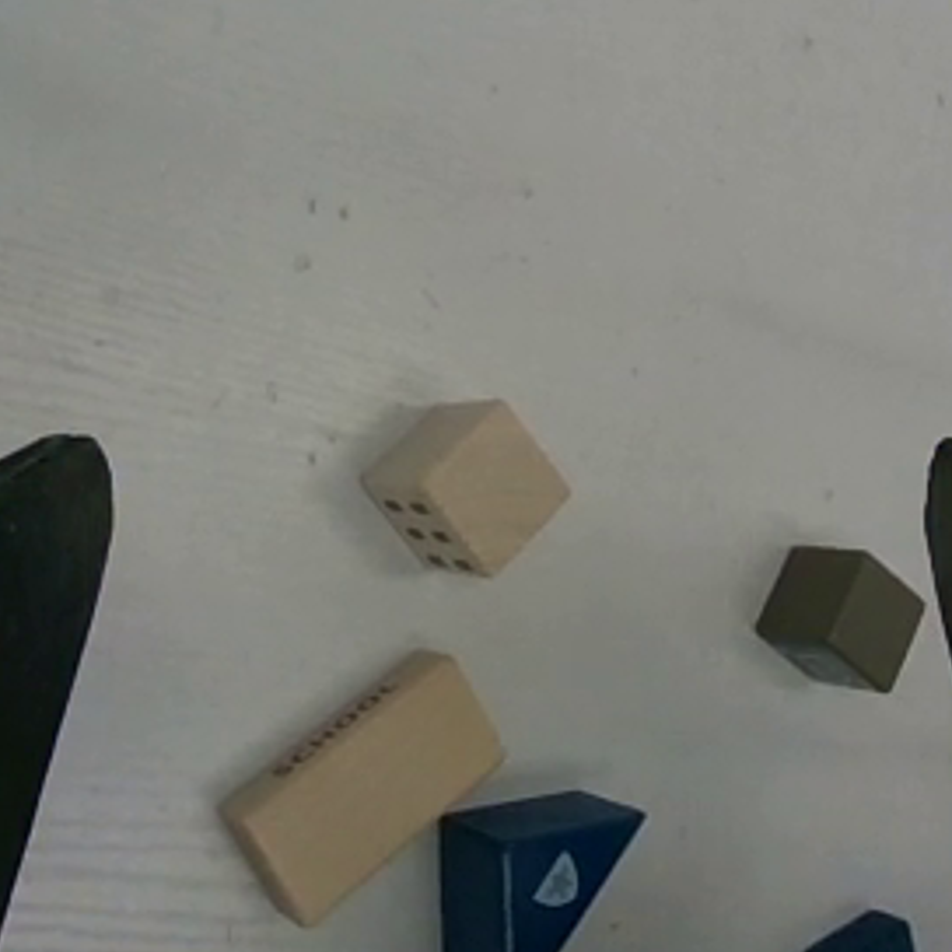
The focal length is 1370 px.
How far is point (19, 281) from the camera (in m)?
0.28
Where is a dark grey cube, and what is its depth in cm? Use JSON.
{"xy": [841, 614], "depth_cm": 36.3}
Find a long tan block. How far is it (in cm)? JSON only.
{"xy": [404, 750], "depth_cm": 30.6}
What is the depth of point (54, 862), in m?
0.28
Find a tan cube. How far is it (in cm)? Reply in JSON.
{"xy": [467, 488], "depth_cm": 30.5}
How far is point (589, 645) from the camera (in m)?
0.35
